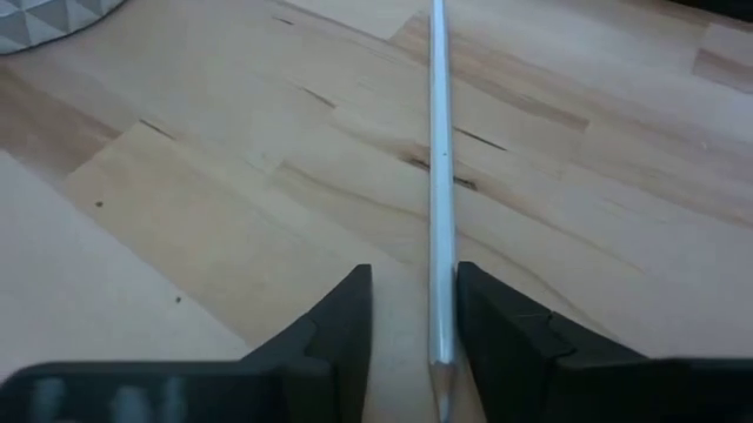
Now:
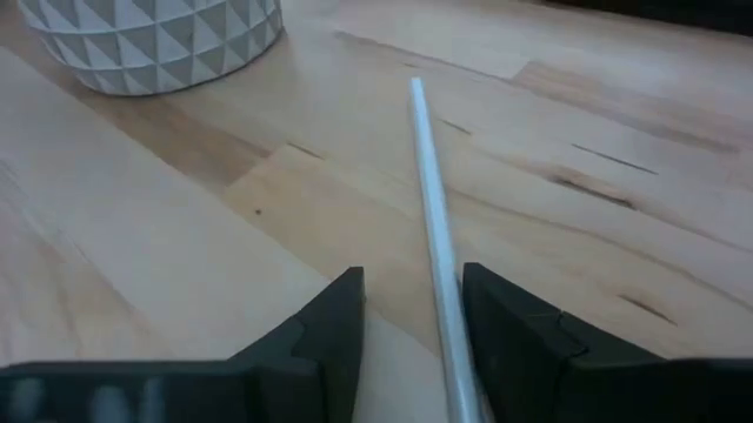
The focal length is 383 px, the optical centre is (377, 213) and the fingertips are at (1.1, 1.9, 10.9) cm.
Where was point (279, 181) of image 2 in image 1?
[126, 167]
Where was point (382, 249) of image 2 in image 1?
[228, 245]
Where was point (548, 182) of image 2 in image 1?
[400, 162]
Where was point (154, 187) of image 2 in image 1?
out of view
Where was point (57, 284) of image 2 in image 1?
out of view
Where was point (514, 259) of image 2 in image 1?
[350, 249]
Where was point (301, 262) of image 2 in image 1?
[143, 263]
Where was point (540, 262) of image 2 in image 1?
[374, 249]
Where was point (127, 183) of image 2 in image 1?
out of view
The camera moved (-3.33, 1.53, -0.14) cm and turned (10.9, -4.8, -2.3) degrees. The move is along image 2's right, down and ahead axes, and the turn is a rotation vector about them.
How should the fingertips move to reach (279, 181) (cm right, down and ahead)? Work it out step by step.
Match in image 1: (126, 167)
Lens distortion: small
Corrected for the turn = (126, 167) rotated by (-10.9, 4.8, 2.3) degrees = (172, 232)
Parallax in x = 172 - 279 = -107 px
Pixels from centre = 172 - 377 = -205 px
Depth = (focal length × move right - pixels from centre × move ahead) / parallax = (383 × (-3.33) - (-205) × (-0.14)) / (-107) = (-1275.39 - 28.7) / (-107) = -1304.09 / (-107) = 12.2 cm
Right of the camera = (x - centre x) × depth / focal length = (279 - 377) × 12.2 / 383 = -3.1 cm
Down from the camera = (y - centre y) × depth / focal length = (181 - 213) × 12.2 / 383 = -1.0 cm
From the fingertips = (right, down, depth) - fingertips = (-3.1, -1.0, 12.2) - (1.1, 1.9, 10.9) = (-4.2, -2.9, 1.3) cm
Is that point where the fingertips would close? no
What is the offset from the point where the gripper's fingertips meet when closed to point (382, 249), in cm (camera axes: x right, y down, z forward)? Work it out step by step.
Match in image 1: (228, 245)
Lens distortion: small
Corrected for the turn = (228, 245) rotated by (-10.9, 4.8, 2.3) degrees = (257, 313)
Parallax in x = 257 - 382 = -125 px
Pixels from centre = 257 - 377 = -120 px
Depth = (focal length × move right - pixels from centre × move ahead) / parallax = (383 × (-3.33) - (-120) × (-0.14)) / (-125) = (-1275.39 - 16.8) / (-125) = -1292.19 / (-125) = 10.3 cm
Right of the camera = (x - centre x) × depth / focal length = (382 - 377) × 10.3 / 383 = 0.1 cm
Down from the camera = (y - centre y) × depth / focal length = (249 - 213) × 10.3 / 383 = 1.0 cm
From the fingertips = (right, down, depth) - fingertips = (0.1, 1.0, 10.3) - (1.1, 1.9, 10.9) = (-1.0, -0.9, -0.6) cm
Is that point where the fingertips would close? yes
